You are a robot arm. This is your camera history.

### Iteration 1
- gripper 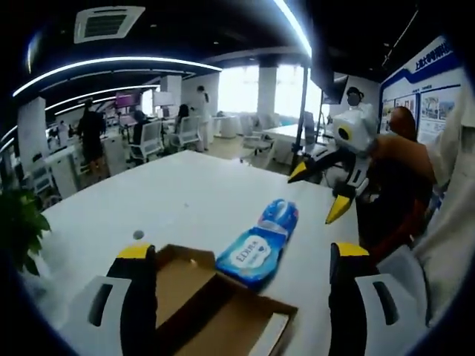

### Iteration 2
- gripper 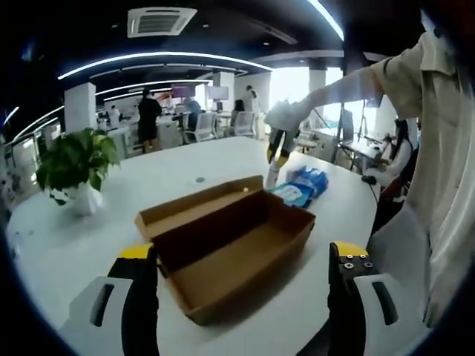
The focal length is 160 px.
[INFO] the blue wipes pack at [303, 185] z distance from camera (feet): 1.7
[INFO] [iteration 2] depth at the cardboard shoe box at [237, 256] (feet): 1.0
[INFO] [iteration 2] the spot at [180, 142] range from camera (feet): 9.8
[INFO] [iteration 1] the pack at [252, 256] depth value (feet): 1.1
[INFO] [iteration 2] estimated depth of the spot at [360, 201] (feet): 1.6
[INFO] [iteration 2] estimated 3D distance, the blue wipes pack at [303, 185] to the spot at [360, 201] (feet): 0.9
